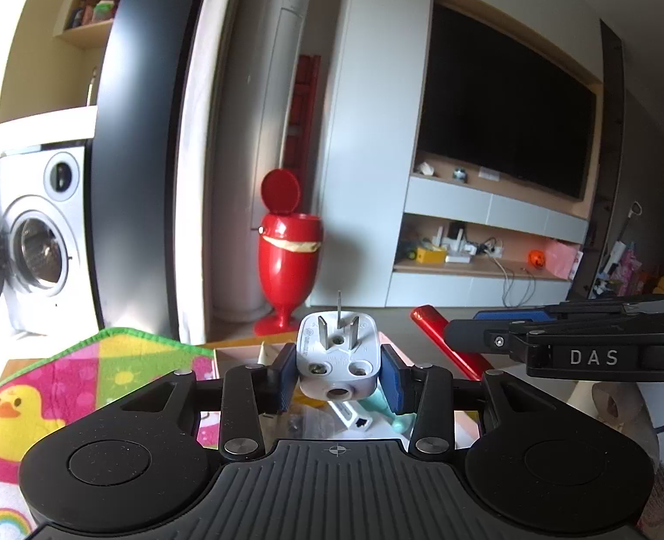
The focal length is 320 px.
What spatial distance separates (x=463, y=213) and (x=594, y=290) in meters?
2.000

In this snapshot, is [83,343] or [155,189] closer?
[83,343]

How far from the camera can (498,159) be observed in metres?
1.771

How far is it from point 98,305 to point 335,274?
1.179 m

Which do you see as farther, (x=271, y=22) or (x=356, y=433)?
(x=271, y=22)

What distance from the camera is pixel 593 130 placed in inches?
72.19

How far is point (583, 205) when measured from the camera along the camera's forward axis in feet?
6.722

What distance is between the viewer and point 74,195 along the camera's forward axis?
2.921 feet

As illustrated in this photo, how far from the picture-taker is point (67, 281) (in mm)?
985

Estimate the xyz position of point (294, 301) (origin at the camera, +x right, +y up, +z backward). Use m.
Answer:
(-0.150, -0.124, -1.301)

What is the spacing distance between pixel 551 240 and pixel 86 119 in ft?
9.951

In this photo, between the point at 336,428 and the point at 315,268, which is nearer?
the point at 336,428

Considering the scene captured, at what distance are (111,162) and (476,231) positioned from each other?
220.4cm

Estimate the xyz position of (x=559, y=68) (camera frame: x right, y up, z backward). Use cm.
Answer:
(167.3, 150.1, -160.4)

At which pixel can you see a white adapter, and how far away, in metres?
[351,416], 0.277 metres

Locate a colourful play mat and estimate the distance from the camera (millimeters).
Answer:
(75, 377), 286 millimeters

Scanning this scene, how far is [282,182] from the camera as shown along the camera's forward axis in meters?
1.324

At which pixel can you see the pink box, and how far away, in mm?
[231,348], 312 mm

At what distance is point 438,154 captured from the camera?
5.520ft

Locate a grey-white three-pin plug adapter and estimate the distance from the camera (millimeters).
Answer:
(338, 356), 131 millimeters

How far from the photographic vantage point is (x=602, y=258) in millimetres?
2302
